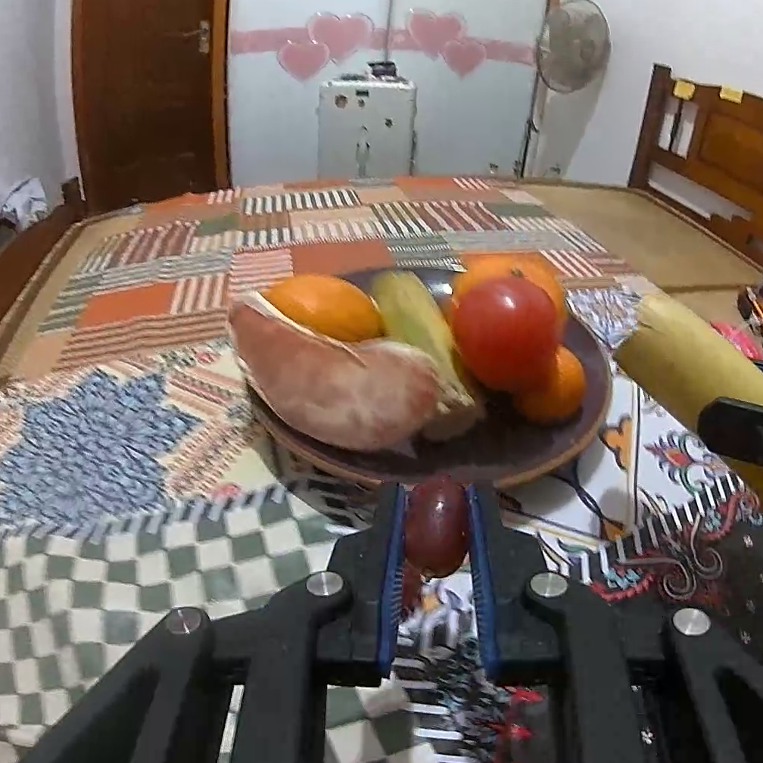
Which wording, farther from or closer to, turns 'the dark red grape at (x=436, y=516) is ___ the lens than the tomato at (x=503, y=325)' into a correct statement?
closer to
If an editor dragged the two together until they overlapped, respecting occlusion by depth, which of the tomato at (x=503, y=325) or the dark red grape at (x=436, y=516) would get covered?
the tomato
